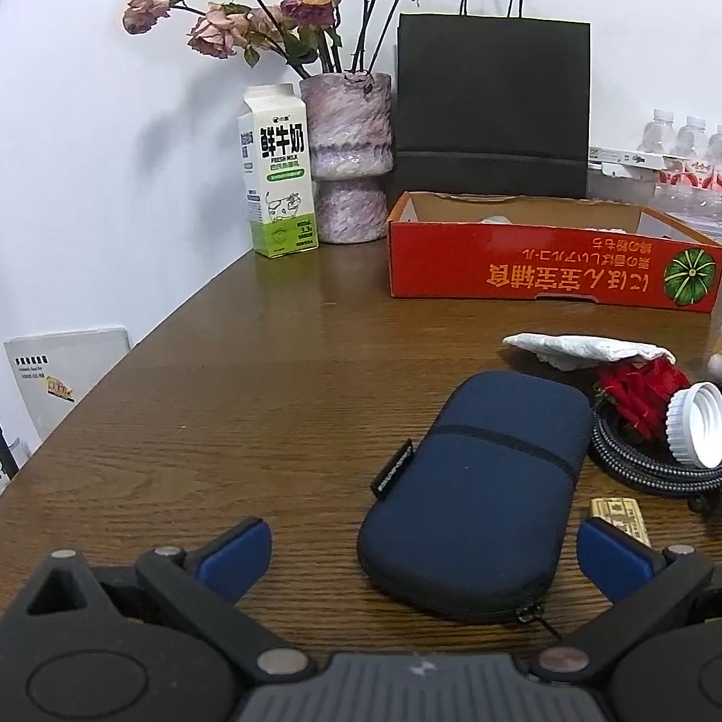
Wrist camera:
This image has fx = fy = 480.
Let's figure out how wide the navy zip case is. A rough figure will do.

Something like 0.07 meters.

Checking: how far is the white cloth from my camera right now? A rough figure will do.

The camera is 0.27 meters from the white cloth.

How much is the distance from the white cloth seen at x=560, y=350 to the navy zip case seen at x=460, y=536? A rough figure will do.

Looks like 0.16 meters.

